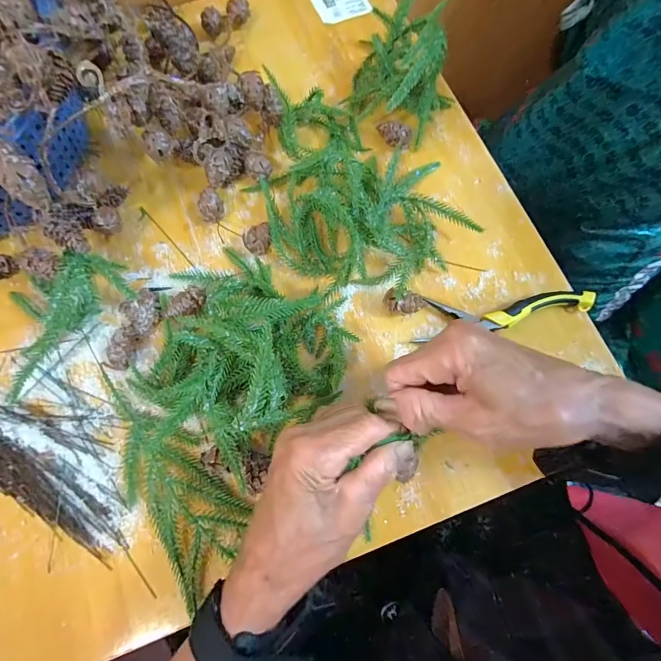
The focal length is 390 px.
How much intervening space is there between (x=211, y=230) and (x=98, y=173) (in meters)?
0.13

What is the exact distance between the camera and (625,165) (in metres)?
0.42

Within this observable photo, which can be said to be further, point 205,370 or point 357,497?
point 205,370

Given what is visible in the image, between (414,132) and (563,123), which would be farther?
(563,123)

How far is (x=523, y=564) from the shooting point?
338 millimetres

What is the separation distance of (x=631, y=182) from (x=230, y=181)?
1.419ft

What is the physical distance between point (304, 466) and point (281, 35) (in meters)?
0.47

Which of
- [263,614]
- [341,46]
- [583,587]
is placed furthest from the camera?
[341,46]

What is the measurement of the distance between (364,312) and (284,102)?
0.20m

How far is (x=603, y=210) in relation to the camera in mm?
474

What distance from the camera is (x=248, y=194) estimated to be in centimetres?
37.1

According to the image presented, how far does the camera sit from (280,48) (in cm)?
43.1

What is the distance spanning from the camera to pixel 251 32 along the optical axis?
436 millimetres

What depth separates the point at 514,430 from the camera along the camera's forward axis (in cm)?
19.4

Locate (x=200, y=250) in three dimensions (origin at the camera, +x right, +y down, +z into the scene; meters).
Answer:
(-0.119, -0.073, 0.356)

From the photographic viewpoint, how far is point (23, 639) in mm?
272

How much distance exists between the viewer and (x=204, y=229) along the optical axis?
362mm

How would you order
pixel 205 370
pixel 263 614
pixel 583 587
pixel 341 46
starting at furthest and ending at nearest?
pixel 341 46 > pixel 583 587 > pixel 205 370 > pixel 263 614

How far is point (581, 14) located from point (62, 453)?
0.88 meters

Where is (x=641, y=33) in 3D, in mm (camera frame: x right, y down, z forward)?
(262, -251, 326)

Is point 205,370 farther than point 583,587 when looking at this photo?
No

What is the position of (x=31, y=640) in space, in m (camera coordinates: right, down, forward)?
(-0.211, 0.218, 0.273)

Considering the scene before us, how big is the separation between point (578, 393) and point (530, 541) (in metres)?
0.22
